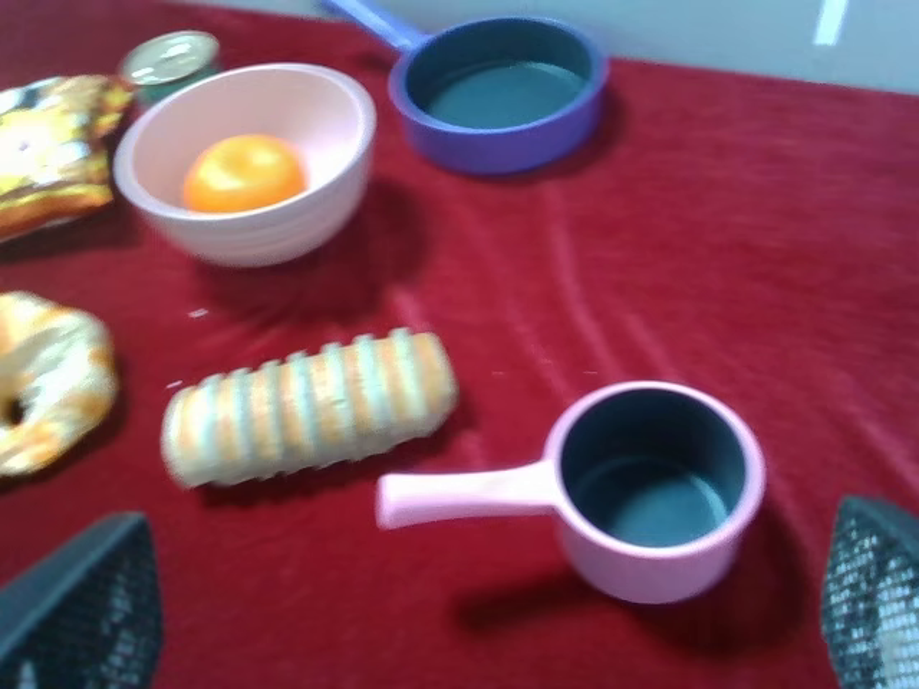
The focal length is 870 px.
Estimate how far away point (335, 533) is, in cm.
42.0
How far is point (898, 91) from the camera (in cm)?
61.0
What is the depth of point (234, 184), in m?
0.512
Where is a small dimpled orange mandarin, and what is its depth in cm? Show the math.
Position in the image: (250, 171)
Edges: (184, 183), (299, 163)
Apparent size = sqrt((299 - 184)^2 + (183 - 163)^2) = 117 px
Actual size: about 6.9 cm
Distance from the camera = focal length * actual size / apparent size = 870 * 6.9 / 117 = 51.3 cm
